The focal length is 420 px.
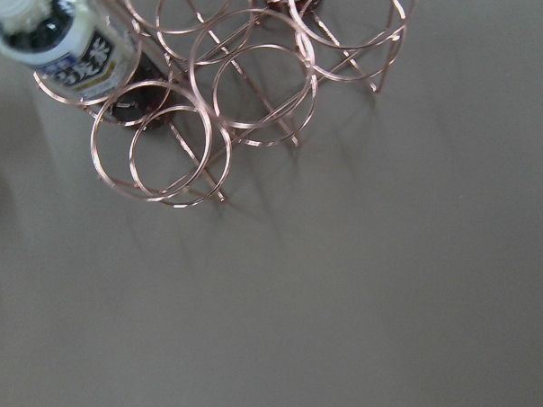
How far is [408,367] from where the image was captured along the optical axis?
36.3cm

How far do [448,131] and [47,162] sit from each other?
0.39m

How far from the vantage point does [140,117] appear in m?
0.38

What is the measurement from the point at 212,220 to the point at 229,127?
0.09m

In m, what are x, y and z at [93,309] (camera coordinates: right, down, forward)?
(-0.172, 0.103, 0.407)

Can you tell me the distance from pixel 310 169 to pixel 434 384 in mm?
218

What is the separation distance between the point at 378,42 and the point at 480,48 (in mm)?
92

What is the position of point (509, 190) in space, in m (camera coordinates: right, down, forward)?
(0.210, -0.012, 0.367)

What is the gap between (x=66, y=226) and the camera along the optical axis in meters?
0.42

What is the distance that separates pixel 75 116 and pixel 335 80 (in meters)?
0.26

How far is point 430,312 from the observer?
36.6 centimetres

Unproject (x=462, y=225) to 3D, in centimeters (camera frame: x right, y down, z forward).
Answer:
(16.9, 1.9, 36.9)

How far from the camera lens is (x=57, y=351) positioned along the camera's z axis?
16.06 inches

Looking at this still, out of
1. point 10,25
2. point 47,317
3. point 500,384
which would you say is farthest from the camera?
point 47,317

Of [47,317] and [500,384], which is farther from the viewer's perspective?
[47,317]

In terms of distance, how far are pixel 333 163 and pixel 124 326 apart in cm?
25.2

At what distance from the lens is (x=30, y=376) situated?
409 mm

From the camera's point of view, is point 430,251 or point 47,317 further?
point 47,317

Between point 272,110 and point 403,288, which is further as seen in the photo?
point 272,110

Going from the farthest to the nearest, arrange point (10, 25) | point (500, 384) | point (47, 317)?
point (47, 317), point (500, 384), point (10, 25)

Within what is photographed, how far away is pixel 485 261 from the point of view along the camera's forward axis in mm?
363

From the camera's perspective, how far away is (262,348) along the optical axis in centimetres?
38.2

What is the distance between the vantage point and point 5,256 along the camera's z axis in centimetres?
42.5
